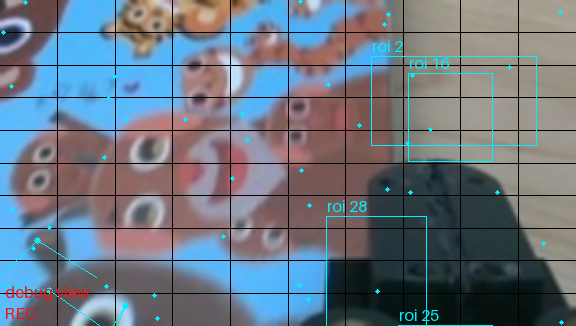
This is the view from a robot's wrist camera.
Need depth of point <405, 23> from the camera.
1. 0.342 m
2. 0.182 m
2
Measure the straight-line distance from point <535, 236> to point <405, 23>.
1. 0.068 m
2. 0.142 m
1
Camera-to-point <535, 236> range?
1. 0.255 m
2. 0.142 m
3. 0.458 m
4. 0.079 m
2
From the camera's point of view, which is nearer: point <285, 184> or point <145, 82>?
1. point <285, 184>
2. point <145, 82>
1
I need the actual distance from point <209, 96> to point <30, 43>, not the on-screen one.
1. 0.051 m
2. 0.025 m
1
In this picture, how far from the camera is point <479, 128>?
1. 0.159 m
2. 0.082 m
1
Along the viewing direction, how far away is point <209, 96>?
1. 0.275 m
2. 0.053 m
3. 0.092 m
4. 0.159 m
4
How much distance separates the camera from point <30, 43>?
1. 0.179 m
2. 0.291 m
1
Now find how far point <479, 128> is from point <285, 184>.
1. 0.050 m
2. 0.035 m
1
